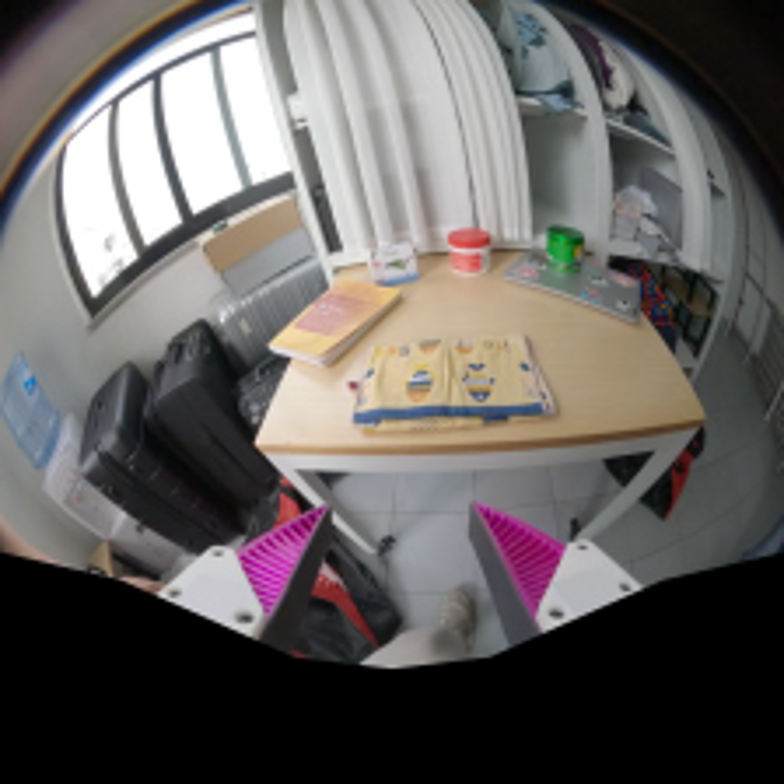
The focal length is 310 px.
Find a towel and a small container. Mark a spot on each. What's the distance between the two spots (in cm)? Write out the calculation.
Towel: at (463, 383), depth: about 41.0 cm
Small container: at (470, 250), depth: about 59.5 cm
Difference in the image plane: about 30.0 cm
Depth difference = 59.5 - 41.0 = 18.5 cm
Straight-line distance = sqrt(difference in the image plane^2 + depth difference^2) = sqrt(30.0^2 + 18.5^2) = 35.2 cm
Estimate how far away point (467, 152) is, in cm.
51.4
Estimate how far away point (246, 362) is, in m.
0.97
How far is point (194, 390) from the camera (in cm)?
71.8
